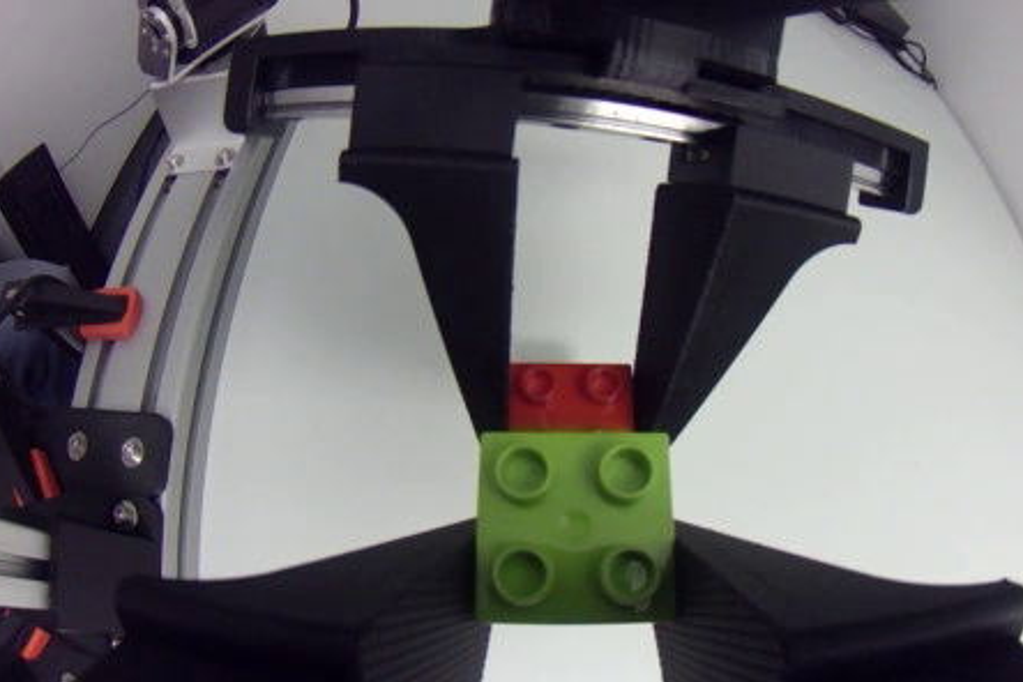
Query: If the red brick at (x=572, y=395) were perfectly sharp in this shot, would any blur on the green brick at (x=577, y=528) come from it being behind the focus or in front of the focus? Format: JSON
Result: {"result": "in front of the focus"}
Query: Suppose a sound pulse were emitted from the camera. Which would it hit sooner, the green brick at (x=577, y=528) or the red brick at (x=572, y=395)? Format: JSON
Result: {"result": "the green brick"}
